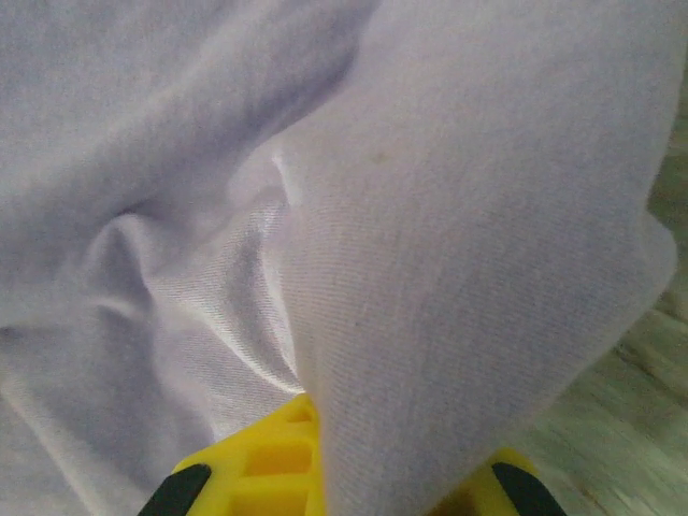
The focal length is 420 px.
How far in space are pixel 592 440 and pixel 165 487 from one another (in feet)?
0.44

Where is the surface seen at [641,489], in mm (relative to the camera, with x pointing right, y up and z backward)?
(89, -69, -125)

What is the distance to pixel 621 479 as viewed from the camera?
129 mm

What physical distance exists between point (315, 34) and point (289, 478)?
137 mm

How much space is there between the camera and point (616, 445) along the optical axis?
13.0 centimetres

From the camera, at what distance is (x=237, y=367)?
0.14 metres

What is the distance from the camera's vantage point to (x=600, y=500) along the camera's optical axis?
13.4 cm

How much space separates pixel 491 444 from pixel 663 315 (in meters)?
0.09

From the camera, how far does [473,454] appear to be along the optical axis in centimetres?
6.3

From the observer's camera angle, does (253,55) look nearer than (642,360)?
No

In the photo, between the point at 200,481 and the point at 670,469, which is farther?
the point at 670,469

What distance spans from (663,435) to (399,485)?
0.349 ft

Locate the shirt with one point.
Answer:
[462,270]

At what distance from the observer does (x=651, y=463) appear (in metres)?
0.12

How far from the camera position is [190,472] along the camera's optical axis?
0.203ft

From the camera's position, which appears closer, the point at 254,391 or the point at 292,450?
the point at 292,450

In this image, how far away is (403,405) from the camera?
6.1 cm

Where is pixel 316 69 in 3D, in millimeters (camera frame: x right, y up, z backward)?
(-10, 65, -145)
